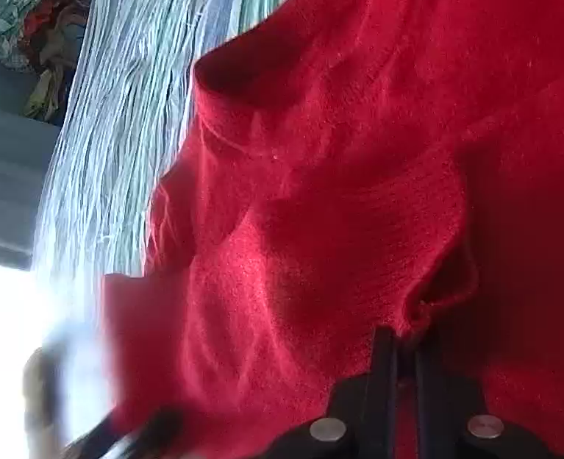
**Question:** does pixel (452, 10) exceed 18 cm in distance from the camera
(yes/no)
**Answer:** No

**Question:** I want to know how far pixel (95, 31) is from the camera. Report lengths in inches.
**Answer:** 47.2 in

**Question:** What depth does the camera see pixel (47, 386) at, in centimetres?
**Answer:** 70.1 cm

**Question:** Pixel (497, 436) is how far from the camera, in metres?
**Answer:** 0.071 m

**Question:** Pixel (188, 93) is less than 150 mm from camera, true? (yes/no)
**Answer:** No

